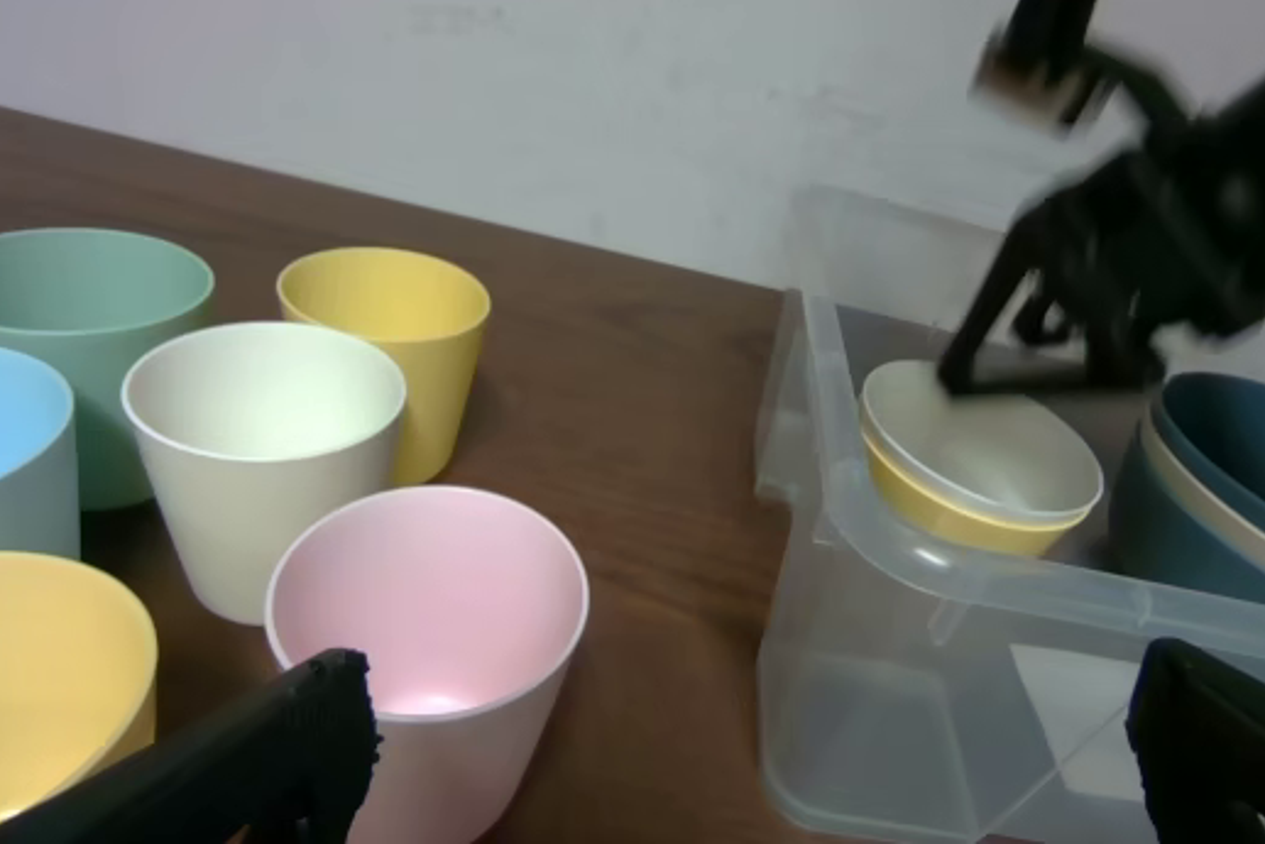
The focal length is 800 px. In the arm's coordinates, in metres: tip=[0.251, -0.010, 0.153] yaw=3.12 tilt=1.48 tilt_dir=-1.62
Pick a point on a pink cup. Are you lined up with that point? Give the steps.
Pink cup: pixel (429, 578)
Going straight down, the gripper lands: below the picture
Gap right in the picture ≈ -0.064 m
Gap up in the picture ≈ 0.112 m
Picture right, in the arm's axes = (cos(yaw), sin(yaw)) = (cos(3.12), sin(3.12)) = (-1.000, 0.022)
Picture up, in the arm's axes = (-sin(yaw), cos(yaw)) = (-0.022, -1.000)
Move = gap right × picture right + gap up × picture up = -0.064 × (-1.000, 0.022) + 0.112 × (-0.022, -1.000) = (0.062, -0.113) m
Target = tip + move = (0.251, -0.010) + (0.062, -0.113) = (0.313, -0.123) m
Length of the move = √(0.062² + (-0.113)²) = 0.129 m
Lined up (within 0.02 m)? 0.129 ≥ 0.02, so no
